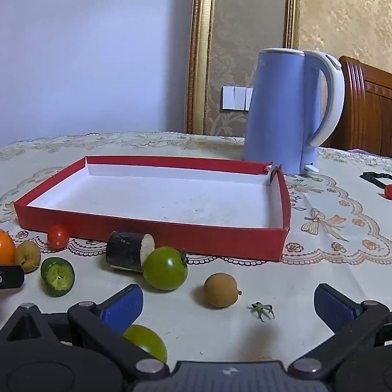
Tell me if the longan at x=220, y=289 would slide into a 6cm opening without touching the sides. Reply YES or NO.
YES
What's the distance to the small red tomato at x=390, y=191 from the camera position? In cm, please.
41.5
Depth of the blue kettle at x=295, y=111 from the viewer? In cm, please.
43.0
